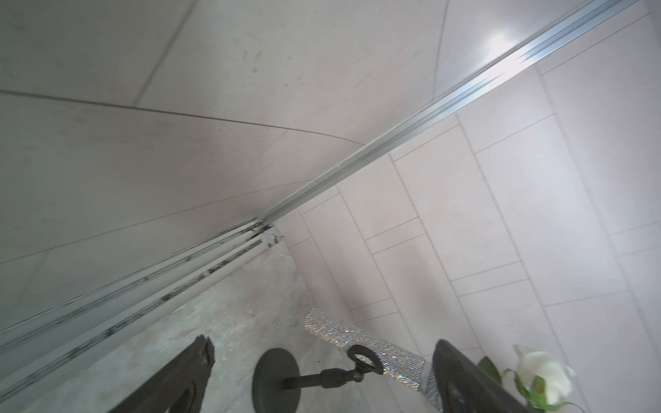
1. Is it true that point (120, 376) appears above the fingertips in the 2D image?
No
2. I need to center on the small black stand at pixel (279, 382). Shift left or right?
Left
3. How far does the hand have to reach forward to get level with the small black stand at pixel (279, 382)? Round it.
17 centimeters
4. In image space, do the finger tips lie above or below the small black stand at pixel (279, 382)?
Above
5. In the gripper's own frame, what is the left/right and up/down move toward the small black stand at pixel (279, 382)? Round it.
Left: 8 centimeters, down: 35 centimeters
